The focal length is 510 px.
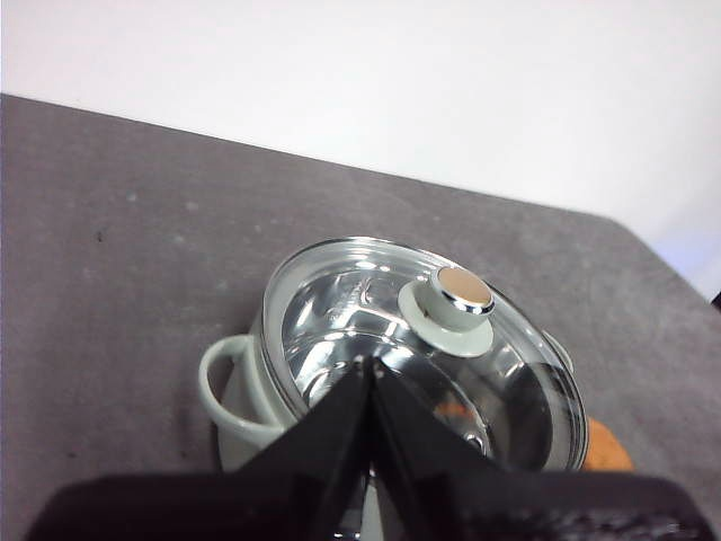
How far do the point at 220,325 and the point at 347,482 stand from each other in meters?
0.413

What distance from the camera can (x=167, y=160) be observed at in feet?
2.189

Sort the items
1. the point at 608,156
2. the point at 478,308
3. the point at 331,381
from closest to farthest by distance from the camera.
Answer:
the point at 478,308 → the point at 331,381 → the point at 608,156

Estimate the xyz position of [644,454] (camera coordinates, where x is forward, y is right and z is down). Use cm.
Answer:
(57.2, 30.7, 20.4)

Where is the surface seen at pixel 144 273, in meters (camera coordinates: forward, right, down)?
(0.499, -0.218, 0.002)

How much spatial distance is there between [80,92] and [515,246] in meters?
0.683

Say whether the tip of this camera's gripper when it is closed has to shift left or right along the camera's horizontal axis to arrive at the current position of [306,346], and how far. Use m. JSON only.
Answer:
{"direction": "left", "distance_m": 0.050}

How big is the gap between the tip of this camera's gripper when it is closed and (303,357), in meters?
0.289

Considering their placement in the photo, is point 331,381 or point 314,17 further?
point 314,17

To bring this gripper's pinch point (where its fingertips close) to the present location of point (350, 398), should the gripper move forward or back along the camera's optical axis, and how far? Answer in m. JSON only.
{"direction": "back", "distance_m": 0.028}

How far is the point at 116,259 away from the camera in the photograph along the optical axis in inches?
19.63

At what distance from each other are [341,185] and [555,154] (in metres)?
0.464

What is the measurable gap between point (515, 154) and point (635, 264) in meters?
0.325

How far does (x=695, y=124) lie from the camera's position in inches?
41.24

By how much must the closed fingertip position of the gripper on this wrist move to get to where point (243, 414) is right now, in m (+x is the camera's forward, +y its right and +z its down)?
(0.179, -0.076, 0.060)

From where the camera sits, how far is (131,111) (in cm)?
70.7

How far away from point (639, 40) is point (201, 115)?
0.727 meters

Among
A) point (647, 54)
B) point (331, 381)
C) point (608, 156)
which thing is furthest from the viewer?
point (608, 156)

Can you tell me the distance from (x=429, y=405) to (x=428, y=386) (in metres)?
0.018

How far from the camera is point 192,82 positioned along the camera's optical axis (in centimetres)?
70.4

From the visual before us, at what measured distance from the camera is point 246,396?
30.4cm

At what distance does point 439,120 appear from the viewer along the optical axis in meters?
0.867

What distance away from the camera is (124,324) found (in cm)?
44.4

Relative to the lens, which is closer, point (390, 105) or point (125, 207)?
point (125, 207)

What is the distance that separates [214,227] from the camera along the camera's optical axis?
596 mm

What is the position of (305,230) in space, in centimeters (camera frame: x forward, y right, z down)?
(66.3, -8.2, -5.3)
